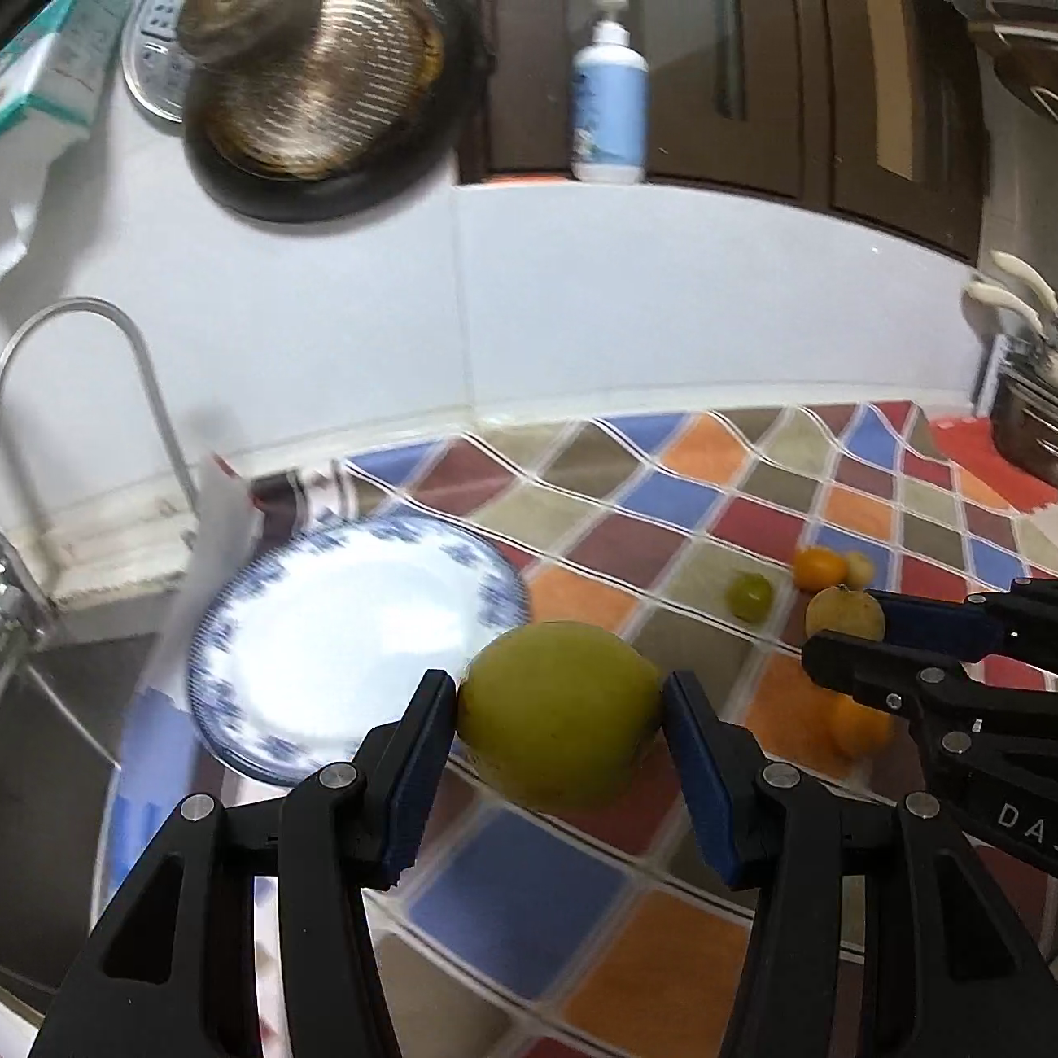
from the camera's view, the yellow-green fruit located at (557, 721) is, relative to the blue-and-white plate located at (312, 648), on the right.
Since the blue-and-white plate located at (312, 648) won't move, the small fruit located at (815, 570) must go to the left in the image to meet it.
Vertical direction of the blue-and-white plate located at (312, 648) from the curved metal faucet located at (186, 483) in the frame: down
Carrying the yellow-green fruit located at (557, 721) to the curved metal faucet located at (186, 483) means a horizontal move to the left in the frame.
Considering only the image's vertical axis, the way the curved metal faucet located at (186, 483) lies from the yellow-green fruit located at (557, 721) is up.
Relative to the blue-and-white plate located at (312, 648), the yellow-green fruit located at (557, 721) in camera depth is closer.
